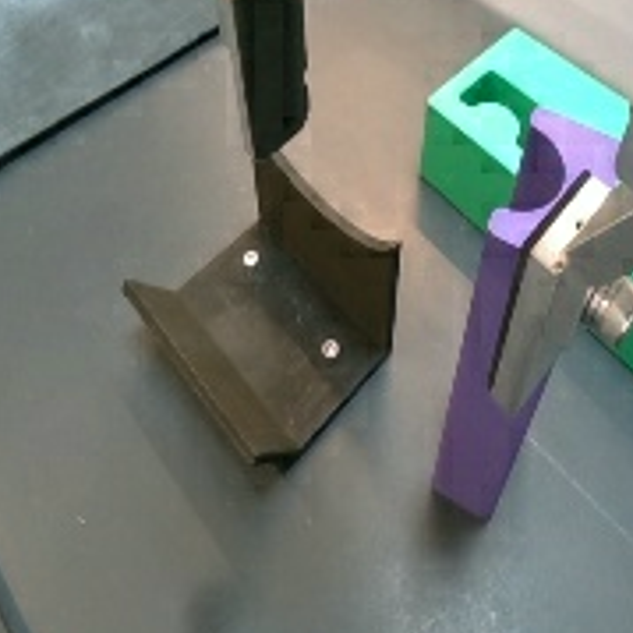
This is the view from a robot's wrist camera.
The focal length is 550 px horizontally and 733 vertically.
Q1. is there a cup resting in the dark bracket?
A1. no, there's no cup in the bracket.

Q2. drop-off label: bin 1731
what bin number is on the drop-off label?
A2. bin 1731

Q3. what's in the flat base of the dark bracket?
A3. two shiny screw heads are in the base of the dark bracket.

Q4. The dark fixture at (270, 334) is how far from pixel (443, 592)? Roughly is fine.
A4. 151mm

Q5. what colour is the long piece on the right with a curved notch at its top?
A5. purple

Q6. Can you tell me whether pixel (252, 111) or pixel (288, 482) is closer to the camera?
A6. pixel (252, 111)

